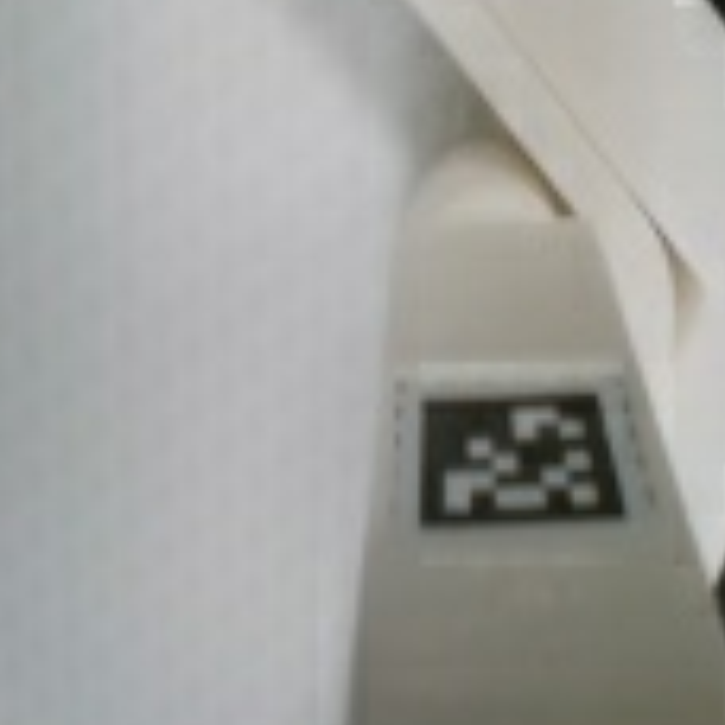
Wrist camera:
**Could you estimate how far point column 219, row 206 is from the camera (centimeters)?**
Its depth is about 19.2 cm.

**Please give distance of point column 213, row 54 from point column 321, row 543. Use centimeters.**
roughly 5.7 cm

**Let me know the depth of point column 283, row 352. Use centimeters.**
I'd estimate 19.6 cm.

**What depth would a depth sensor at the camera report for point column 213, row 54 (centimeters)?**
Depth: 18.7 cm.

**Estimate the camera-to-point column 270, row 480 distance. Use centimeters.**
Maybe 20.0 cm.

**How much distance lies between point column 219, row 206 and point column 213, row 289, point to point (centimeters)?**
0.9 cm

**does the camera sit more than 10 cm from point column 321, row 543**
Yes.

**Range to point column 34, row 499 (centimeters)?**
Point column 34, row 499 sits about 20.3 cm away.

